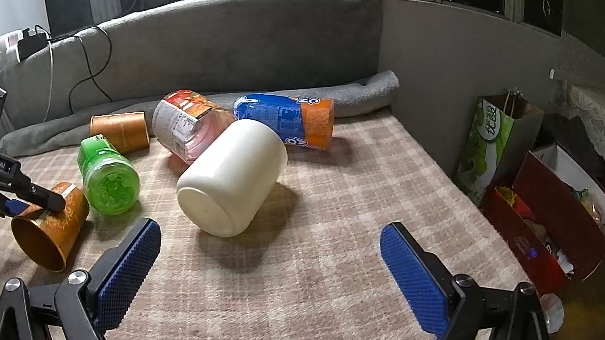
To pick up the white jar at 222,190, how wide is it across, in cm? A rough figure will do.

7

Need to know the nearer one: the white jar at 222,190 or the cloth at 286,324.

cloth

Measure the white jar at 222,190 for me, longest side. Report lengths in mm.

112

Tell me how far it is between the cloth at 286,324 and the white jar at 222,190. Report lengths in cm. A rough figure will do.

11

